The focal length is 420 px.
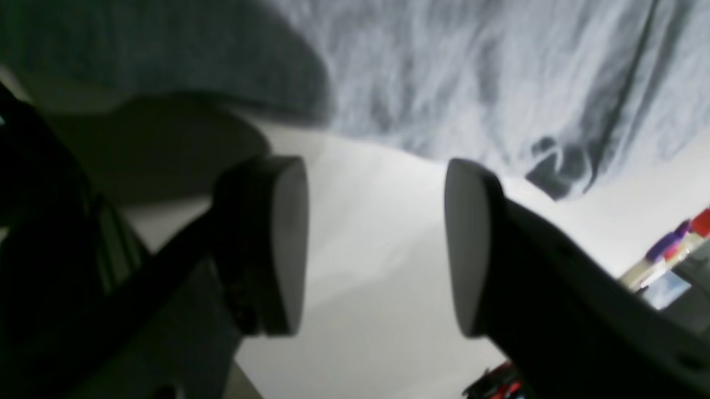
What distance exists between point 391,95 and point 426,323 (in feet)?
0.706

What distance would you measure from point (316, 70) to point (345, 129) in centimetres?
2.3

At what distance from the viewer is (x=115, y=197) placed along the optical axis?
4.17 inches

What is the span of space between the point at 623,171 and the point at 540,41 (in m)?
0.176

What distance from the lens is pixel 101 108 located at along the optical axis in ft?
0.297

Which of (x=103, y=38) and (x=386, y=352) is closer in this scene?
(x=103, y=38)

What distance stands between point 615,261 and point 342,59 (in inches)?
22.07

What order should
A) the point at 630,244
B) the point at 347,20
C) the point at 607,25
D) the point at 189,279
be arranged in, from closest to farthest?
1. the point at 189,279
2. the point at 347,20
3. the point at 607,25
4. the point at 630,244

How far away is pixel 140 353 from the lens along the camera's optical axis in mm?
61

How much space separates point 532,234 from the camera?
0.079 metres

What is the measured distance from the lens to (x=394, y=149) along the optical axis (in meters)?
0.147

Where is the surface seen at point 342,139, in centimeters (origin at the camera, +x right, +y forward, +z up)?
(-0.4, 13.0, 1.8)

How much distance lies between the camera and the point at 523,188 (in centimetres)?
21.9

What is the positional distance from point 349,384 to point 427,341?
0.072 m

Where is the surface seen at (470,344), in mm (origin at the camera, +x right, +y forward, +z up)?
(115, 403, -145)

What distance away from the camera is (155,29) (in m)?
0.082

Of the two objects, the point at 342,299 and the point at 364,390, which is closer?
the point at 342,299

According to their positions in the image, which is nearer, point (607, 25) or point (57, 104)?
point (57, 104)

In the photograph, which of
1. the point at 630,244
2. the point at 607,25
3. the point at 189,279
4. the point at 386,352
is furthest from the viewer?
the point at 630,244

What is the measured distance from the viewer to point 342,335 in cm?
23.4

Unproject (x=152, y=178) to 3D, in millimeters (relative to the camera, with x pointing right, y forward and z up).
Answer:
(-51, 108, 5)

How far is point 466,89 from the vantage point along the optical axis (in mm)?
140

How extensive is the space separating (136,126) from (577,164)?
0.637ft
